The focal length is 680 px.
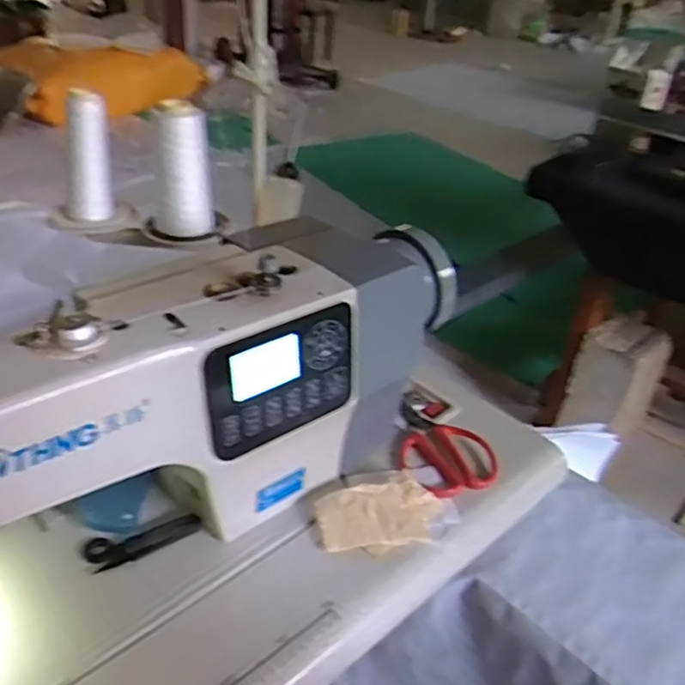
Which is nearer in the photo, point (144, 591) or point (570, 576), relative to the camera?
point (144, 591)

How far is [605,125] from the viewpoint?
1.60 metres

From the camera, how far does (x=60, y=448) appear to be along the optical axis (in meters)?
0.46

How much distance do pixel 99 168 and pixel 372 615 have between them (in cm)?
69.3

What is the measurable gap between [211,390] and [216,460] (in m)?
0.06

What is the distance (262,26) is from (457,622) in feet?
2.63

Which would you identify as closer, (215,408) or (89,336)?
(89,336)

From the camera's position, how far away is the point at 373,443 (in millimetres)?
771

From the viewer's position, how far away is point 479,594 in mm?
873

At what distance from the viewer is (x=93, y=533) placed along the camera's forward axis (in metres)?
0.62

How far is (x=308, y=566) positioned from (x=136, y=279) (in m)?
0.29

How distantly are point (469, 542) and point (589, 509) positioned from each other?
1.230 ft

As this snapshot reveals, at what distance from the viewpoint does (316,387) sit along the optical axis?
0.60 meters

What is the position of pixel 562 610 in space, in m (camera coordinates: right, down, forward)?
(0.263, 0.320, 0.816)

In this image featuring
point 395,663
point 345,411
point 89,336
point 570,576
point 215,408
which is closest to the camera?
point 89,336

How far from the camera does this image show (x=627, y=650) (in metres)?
0.78

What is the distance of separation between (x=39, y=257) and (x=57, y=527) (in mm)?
930

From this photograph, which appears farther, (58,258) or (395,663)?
(58,258)

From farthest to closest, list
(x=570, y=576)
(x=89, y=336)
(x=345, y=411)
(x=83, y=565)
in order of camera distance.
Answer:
(x=570, y=576) → (x=345, y=411) → (x=83, y=565) → (x=89, y=336)

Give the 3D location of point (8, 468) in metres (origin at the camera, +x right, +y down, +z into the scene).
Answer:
(-0.216, 0.081, 0.441)

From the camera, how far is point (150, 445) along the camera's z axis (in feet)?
1.70

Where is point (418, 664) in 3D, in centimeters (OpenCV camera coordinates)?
(10.5, 44.6, 94.6)

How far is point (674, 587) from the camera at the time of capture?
837 mm
